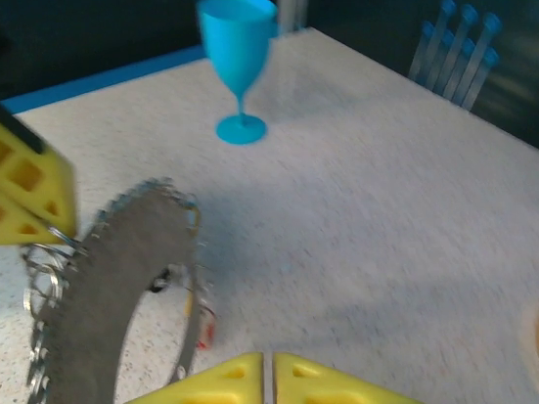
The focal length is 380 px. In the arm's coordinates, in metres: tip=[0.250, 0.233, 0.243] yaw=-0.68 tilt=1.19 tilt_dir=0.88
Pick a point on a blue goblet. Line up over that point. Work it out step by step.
Blue goblet: pixel (238, 24)
Spot straight below the gripper: below the picture
Offset right in the picture ≈ -0.027 m
Offset up in the picture ≈ 0.395 m
Picture right, in the arm's axes = (cos(yaw), sin(yaw)) = (cos(-0.68), sin(-0.68)) = (0.778, -0.629)
Picture up, in the arm's axes = (-sin(yaw), cos(yaw)) = (0.629, 0.778)
Move = offset right · picture right + offset up · picture up = -0.027 · (0.778, -0.629) + 0.395 · (0.629, 0.778) = (0.227, 0.324) m
Target = tip + move = (0.250, 0.233) + (0.227, 0.324) = (0.477, 0.557) m
Distance to move = √(0.227² + 0.324²) = 0.396 m
Lined up before moving (within 0.02 m)? 0.396 ≥ 0.02, so no
